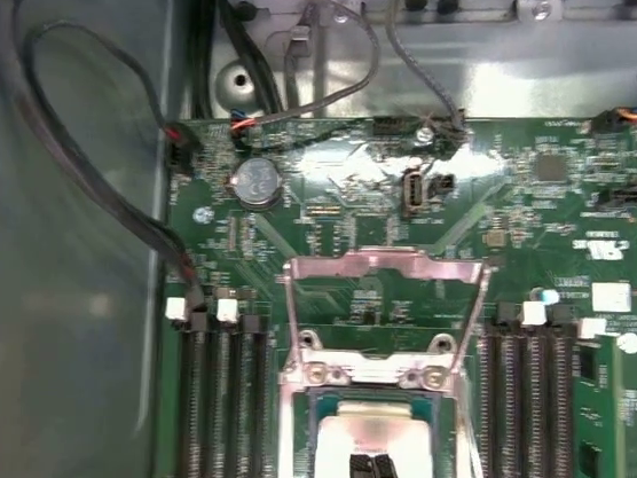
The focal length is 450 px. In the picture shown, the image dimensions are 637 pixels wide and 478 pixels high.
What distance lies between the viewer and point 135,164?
17.8cm

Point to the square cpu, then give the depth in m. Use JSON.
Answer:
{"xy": [371, 429], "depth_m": 0.172}

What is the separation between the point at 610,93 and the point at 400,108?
0.095 m

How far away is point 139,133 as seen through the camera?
7.08 inches

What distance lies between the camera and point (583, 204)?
18.7cm

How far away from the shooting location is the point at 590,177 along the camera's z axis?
0.619ft

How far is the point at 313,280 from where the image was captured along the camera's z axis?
19.0 centimetres

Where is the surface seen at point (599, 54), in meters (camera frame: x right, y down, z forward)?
(0.130, -0.085, 0.211)

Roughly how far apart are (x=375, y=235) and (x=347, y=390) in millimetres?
64

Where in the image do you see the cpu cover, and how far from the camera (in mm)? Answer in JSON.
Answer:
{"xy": [384, 267], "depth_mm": 188}

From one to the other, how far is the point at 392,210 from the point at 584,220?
0.259 ft

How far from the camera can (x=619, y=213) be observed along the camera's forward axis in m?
0.186

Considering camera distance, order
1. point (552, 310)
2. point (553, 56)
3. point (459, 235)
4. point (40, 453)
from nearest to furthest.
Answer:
point (40, 453)
point (552, 310)
point (459, 235)
point (553, 56)

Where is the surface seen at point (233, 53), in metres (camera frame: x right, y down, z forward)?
(-0.043, -0.093, 0.230)

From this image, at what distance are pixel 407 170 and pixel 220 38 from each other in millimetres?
120

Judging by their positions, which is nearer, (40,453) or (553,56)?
(40,453)

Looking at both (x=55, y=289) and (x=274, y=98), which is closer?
(x=55, y=289)

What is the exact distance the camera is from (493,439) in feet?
0.571

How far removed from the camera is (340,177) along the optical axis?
0.196 m
